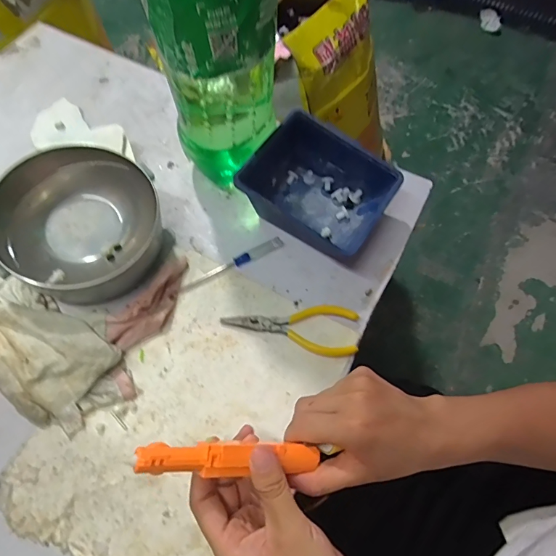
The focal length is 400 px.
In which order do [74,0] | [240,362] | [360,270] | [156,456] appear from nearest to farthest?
[156,456], [240,362], [360,270], [74,0]

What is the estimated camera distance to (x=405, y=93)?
1.397 m

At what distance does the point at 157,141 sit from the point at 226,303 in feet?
0.755

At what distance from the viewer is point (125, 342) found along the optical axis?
0.373 meters

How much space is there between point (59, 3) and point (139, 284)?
56.2 centimetres

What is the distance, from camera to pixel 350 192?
44.9cm

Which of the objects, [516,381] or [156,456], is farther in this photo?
[516,381]

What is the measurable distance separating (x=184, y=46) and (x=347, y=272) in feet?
0.816

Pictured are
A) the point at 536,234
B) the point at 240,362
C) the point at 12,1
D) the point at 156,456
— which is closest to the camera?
the point at 156,456

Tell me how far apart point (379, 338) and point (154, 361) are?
0.792m

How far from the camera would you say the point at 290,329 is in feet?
1.266

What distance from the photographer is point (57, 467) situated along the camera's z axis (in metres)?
0.332

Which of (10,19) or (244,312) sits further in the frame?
(10,19)

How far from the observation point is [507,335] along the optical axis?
1.062m

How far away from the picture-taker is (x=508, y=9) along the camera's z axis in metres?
1.367

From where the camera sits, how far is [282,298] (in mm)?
405

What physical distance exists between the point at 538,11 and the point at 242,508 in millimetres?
1644

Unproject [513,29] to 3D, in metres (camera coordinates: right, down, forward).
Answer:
(0.823, -0.868, 1.413)

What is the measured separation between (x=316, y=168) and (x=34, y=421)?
37.3cm

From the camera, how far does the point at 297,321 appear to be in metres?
0.391

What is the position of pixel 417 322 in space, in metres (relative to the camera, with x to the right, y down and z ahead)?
(0.377, 0.121, 1.096)

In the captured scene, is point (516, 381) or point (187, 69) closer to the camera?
point (187, 69)

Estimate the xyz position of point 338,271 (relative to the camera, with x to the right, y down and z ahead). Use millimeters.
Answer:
(63, -6, 419)
